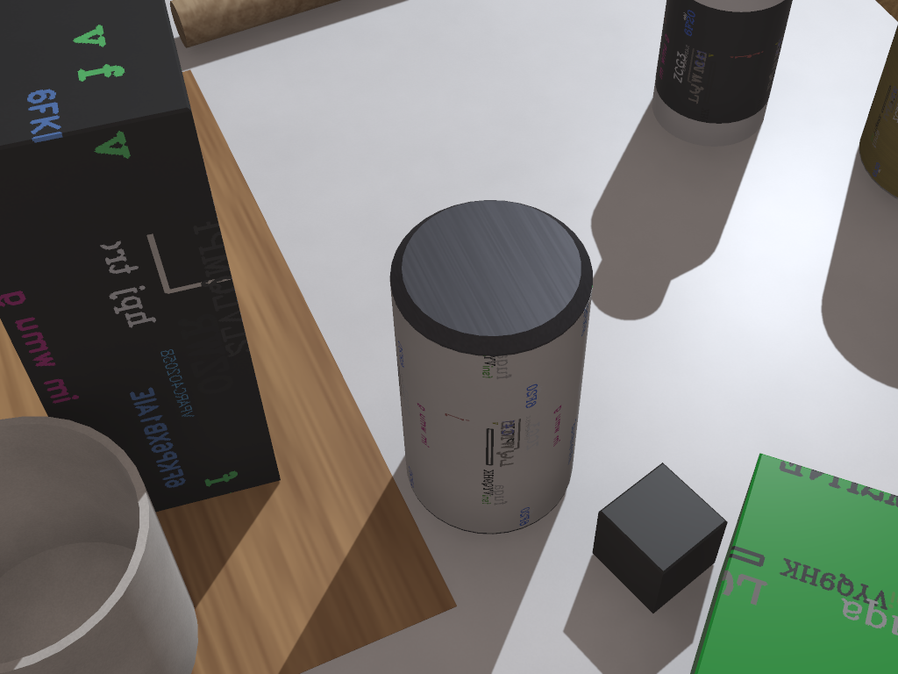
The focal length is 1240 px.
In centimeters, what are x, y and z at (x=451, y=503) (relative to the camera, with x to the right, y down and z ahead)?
(0.1, 6.2, 46.2)

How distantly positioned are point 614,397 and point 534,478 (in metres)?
0.08

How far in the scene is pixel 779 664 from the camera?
35.3 cm

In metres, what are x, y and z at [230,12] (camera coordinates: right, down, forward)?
(-0.114, -0.169, 0.647)

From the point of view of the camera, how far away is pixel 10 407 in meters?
0.52

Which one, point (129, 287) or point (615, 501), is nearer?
point (129, 287)

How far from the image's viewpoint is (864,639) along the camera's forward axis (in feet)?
1.17

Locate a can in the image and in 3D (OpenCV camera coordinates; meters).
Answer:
[490,361], at (0.013, 0.008, 0.387)

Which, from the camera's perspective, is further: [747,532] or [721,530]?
[721,530]

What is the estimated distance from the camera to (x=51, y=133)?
33.5 centimetres

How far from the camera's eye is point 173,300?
396 mm

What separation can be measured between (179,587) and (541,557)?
13.5 centimetres

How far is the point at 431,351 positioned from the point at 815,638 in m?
0.14

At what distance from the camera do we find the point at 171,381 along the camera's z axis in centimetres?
42.7

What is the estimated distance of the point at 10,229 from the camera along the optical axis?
35.5 cm

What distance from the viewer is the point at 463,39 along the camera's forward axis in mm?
660

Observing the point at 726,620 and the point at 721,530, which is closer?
the point at 726,620

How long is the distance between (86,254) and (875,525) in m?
0.25
